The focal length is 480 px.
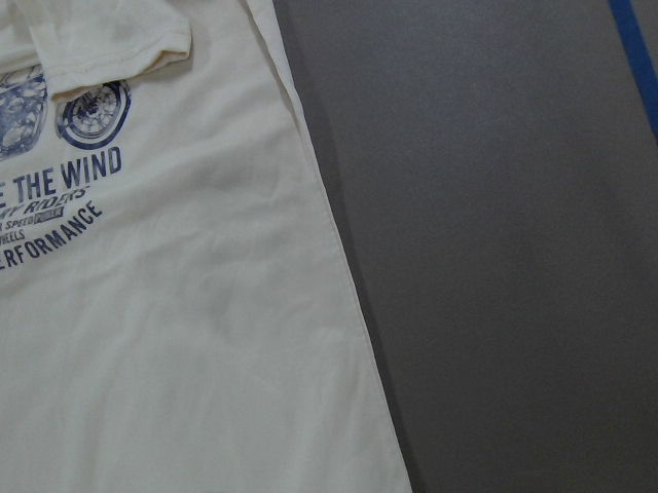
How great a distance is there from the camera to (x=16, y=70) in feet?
1.028

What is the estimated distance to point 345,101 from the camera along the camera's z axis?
0.260 meters

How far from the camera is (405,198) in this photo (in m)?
0.243

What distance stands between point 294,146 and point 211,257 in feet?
0.247

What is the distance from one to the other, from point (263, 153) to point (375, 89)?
7.0cm

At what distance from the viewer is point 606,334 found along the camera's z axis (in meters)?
0.212

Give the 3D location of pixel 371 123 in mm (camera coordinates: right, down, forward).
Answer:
(22, -65, 255)

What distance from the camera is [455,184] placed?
239 mm

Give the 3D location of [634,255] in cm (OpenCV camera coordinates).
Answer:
(13.9, 0.5, 21.6)

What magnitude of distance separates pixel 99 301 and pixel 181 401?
7.4cm

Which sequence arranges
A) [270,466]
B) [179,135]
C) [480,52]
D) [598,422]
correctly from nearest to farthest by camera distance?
1. [598,422]
2. [270,466]
3. [480,52]
4. [179,135]

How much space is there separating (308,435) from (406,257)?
0.099 m

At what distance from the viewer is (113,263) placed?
10.53 inches

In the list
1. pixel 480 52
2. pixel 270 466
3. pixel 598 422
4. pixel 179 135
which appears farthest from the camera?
pixel 179 135

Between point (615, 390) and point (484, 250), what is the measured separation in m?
0.082

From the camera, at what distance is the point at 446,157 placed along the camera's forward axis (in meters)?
0.243

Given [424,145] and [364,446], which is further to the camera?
[424,145]

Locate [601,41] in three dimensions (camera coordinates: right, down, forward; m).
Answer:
(0.137, -0.103, 0.239)

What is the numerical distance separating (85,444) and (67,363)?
0.045 m

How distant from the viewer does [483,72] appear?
0.814 ft

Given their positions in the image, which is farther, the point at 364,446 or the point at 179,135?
the point at 179,135

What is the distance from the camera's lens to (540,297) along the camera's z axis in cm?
22.1
